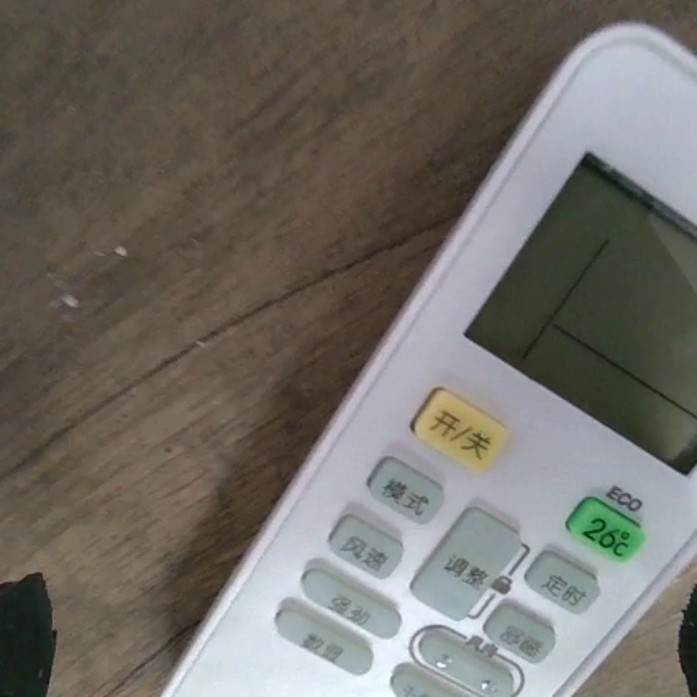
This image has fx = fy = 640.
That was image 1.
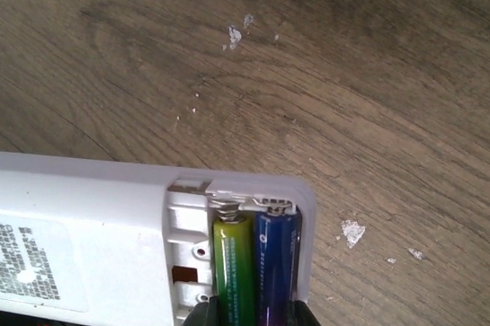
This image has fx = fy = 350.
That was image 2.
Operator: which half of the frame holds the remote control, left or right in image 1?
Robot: right
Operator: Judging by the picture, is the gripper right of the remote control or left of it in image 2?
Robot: right
